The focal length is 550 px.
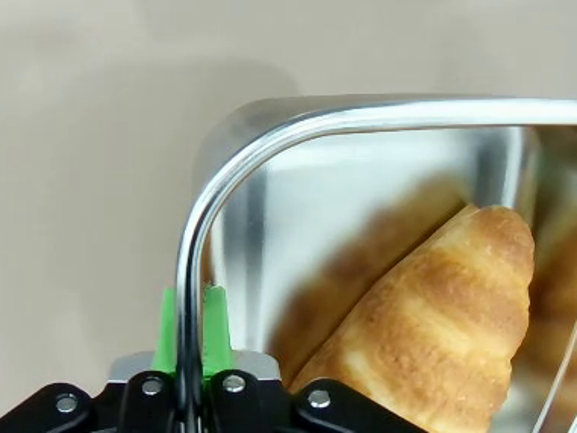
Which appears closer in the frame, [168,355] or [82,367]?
[168,355]

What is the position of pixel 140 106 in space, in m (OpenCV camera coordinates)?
(-0.081, -0.060, 0.289)

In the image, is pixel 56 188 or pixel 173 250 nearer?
pixel 56 188

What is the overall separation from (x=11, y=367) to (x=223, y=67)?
8.94 inches

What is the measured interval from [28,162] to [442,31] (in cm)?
26.2

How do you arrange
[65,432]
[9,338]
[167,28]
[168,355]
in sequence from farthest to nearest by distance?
[9,338] > [167,28] > [168,355] > [65,432]

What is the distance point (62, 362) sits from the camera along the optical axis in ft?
1.036

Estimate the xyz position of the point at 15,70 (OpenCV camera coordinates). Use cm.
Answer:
(-14.7, -7.9, 26.5)

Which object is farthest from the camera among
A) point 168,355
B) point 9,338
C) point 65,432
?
point 9,338

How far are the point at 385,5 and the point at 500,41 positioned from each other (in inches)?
3.50

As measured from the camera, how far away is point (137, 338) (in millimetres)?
324

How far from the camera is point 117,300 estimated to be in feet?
1.032

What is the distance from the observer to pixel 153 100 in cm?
29.0

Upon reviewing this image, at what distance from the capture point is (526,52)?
0.345 meters

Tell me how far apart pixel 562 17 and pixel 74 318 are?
1.275 ft

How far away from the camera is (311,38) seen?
0.304 m

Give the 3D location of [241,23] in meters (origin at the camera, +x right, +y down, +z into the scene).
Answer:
(-0.024, -0.107, 0.291)

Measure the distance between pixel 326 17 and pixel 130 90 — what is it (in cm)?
11.9

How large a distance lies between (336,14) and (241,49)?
0.061 meters

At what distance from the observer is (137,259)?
311 millimetres

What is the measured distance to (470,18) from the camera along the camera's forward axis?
0.328 meters

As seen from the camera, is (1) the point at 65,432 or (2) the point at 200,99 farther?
(2) the point at 200,99

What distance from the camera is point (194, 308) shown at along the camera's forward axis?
12.5 centimetres
